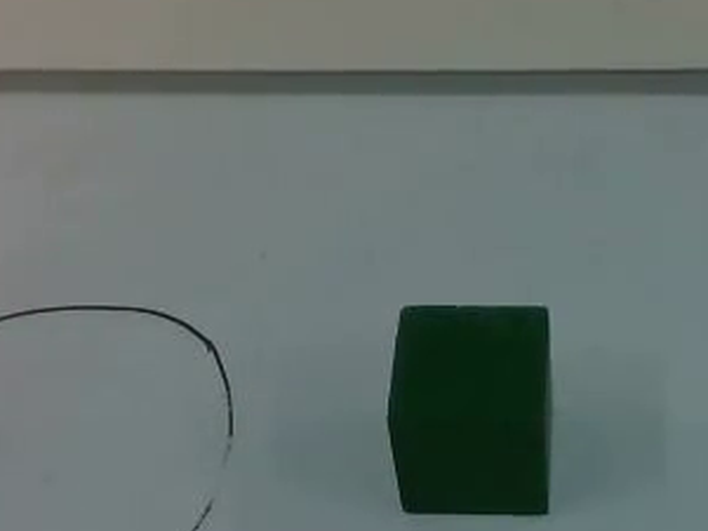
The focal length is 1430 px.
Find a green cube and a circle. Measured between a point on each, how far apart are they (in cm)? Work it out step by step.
Green cube: pixel (473, 409), depth: about 42.8 cm
Circle: pixel (31, 464), depth: about 49.9 cm
Offset in the image plane: about 15.5 cm
Depth offset = 49.9 - 42.8 = 7.1 cm
Total distance = sqrt(offset in the image plane^2 + depth offset^2) = sqrt(15.5^2 + 7.1^2) = 17.0 cm
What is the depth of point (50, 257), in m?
0.568
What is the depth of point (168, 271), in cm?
55.7
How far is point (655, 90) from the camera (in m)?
0.605
